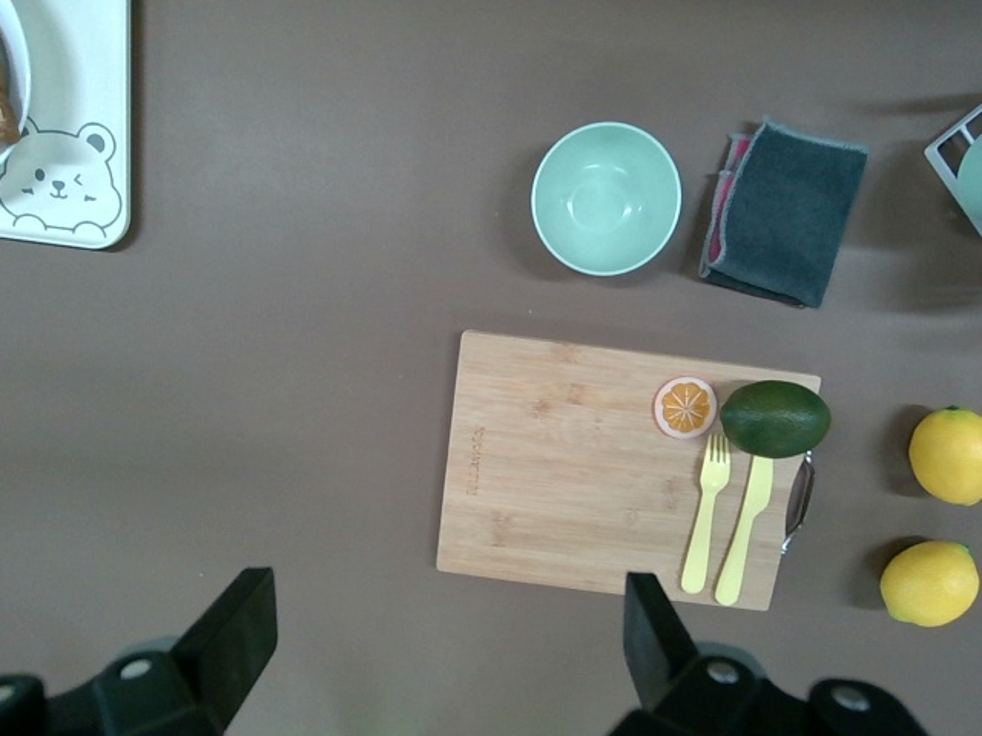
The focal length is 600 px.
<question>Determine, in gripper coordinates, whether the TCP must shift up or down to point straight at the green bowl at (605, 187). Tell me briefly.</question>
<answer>Move up.</answer>
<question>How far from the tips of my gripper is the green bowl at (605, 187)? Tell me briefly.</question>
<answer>That's about 42.3 centimetres.</answer>
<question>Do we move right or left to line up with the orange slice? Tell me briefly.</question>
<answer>The orange slice? right.</answer>
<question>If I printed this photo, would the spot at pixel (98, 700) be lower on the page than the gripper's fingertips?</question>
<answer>Yes.</answer>
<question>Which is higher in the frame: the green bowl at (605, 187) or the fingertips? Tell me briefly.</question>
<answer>The green bowl at (605, 187) is higher in the frame.</answer>
